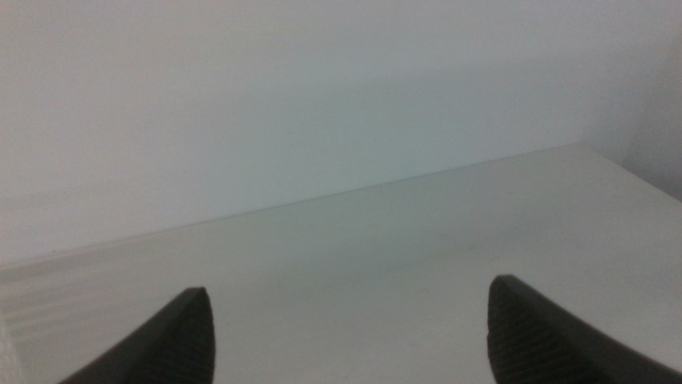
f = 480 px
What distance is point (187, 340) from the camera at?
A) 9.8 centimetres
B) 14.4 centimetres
A)
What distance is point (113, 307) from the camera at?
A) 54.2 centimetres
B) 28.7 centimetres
A)
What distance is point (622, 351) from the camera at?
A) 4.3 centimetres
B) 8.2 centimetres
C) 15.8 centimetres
B)
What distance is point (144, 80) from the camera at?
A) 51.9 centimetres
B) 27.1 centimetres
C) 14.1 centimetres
A)
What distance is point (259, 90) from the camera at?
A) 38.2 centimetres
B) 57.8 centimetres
B)
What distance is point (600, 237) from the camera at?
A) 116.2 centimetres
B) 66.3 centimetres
B)
